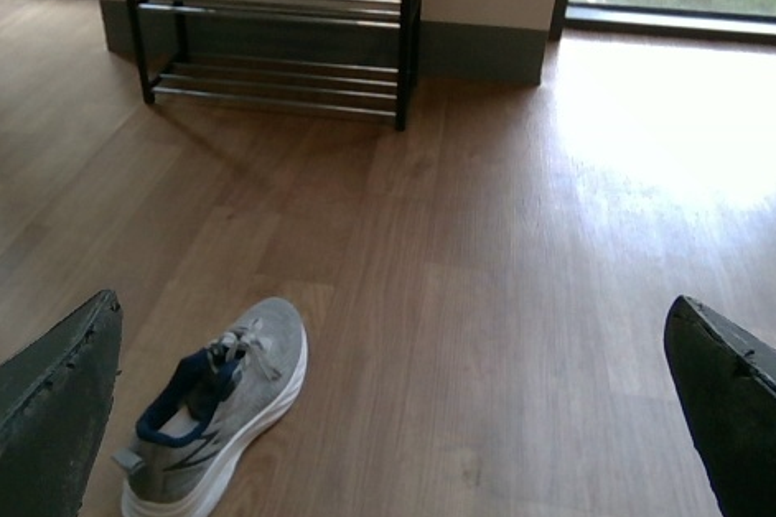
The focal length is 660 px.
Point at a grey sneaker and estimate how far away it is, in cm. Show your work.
Location: (215, 414)
Edge pixels: (168, 384), (249, 444)
Span in pixels = sqrt((249 - 168)**2 + (444 - 384)**2) = 101 px
Real span ~ 9.5 cm
Distance = focal length * real span / span in pixels = 660 * 9.5 / 101 = 62.1 cm
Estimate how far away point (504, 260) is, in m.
0.87
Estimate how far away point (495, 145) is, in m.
1.13
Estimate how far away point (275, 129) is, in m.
1.19
